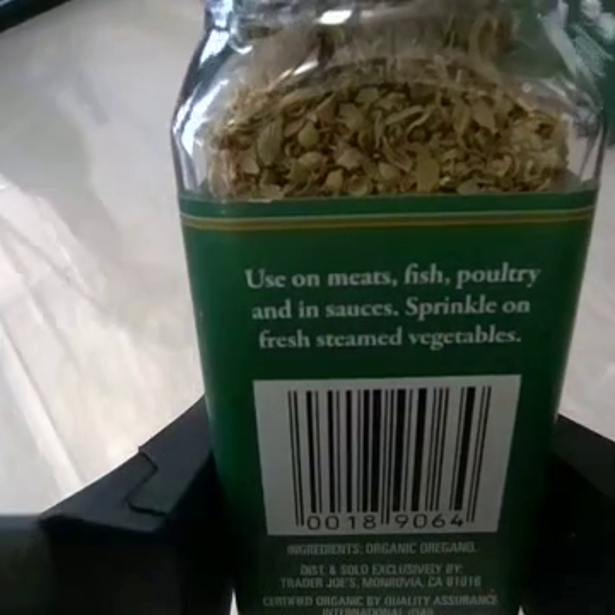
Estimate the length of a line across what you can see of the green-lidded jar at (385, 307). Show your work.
Real span ~ 4.0 cm
Edges: (195, 307), (574, 307)
Apparent span = 574 - 195 = 379 px
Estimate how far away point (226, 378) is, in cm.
6.1
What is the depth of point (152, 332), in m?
0.268
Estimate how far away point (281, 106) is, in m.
0.053
